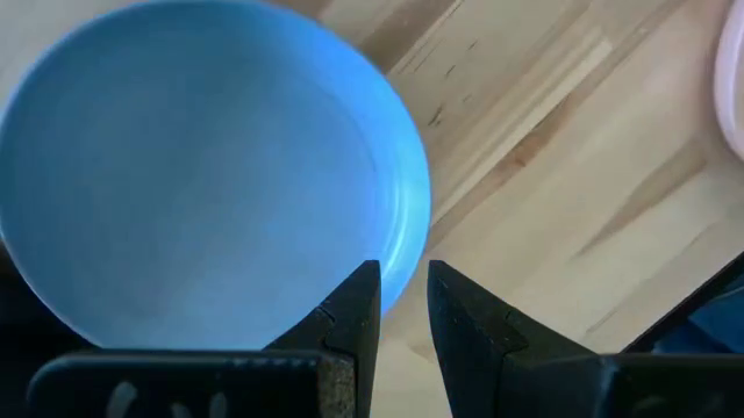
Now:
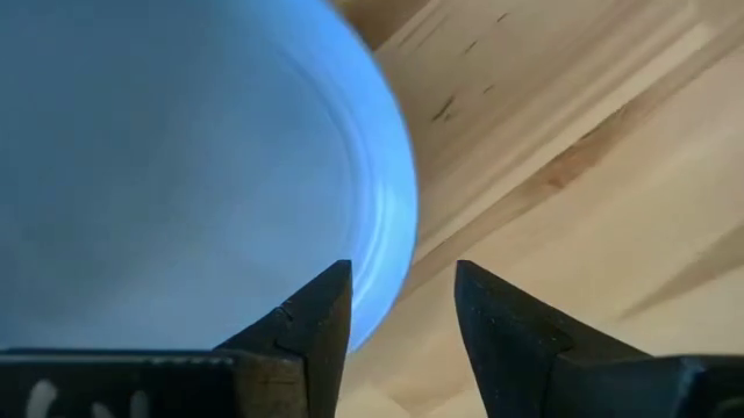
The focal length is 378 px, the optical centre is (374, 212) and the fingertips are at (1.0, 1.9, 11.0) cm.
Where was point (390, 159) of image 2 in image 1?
[405, 161]
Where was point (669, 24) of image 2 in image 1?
[584, 42]
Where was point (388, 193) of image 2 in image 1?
[404, 187]
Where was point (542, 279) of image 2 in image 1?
[511, 238]
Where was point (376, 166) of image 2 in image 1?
[394, 168]
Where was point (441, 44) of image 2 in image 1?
[432, 67]
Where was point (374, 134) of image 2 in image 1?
[391, 141]
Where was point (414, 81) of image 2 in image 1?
[414, 96]
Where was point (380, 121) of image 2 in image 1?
[395, 130]
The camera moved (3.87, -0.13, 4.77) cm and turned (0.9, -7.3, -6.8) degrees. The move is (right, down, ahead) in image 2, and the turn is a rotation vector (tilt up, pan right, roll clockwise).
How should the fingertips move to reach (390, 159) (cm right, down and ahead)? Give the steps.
In image 1: (405, 161)
Lens distortion: small
With the camera's turn undone = (405, 161) rotated by (-0.9, 7.3, 6.8) degrees = (460, 173)
Shift in x = 460 - 390 = 70 px
Pixels from centre = 460 - 374 = 86 px
Depth = (focal length * move right - pixels from centre * move ahead) / shift = (378 * 3.87 - 86 * 4.77) / 70 = (1462.86 - 410.22) / 70 = 1052.64 / 70 = 15.0 cm
Right of the camera = (x - centre x) * depth / focal length = (390 - 374) * 15.0 / 378 = 0.6 cm
Down from the camera = (y - centre y) * depth / focal length = (159 - 212) * 15.0 / 378 = -2.1 cm
From the fingertips = (right, down, depth) - fingertips = (0.6, -2.1, 15.0) - (1.0, 1.9, 11.0) = (-0.4, -4.0, 4.0) cm
Would closing now pinch that exact spot? no
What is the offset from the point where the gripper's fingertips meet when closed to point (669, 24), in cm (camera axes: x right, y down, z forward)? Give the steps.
In image 1: (584, 42)
Lens distortion: small
With the camera's turn undone = (584, 42) rotated by (-0.9, 7.3, 6.8) degrees = (671, 65)
Shift in y = 65 - 24 = 41 px
Pixels from centre = 65 - 212 = -147 px
Depth = (focal length * move down - pixels from centre * move ahead) / shift = (378 * (-0.13) - (-147) * 4.77) / 41 = (-49.14 - (-701.19)) / 41 = 652.05 / 41 = 15.9 cm
Right of the camera: about 12.6 cm
Down from the camera: about -8.0 cm
From the fingertips = (right, down, depth) - fingertips = (12.6, -8.0, 15.9) - (1.0, 1.9, 11.0) = (11.6, -9.9, 4.9) cm
Would closing now pinch that exact spot? no
